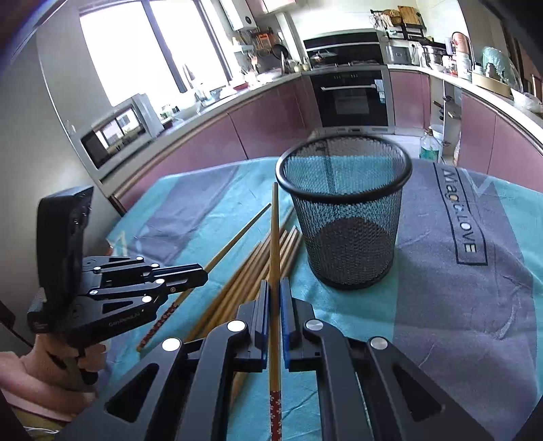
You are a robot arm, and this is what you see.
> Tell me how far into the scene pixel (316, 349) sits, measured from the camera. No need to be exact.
67 mm
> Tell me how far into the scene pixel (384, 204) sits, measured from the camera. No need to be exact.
95 mm
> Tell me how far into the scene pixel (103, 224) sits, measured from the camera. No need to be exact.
434 mm
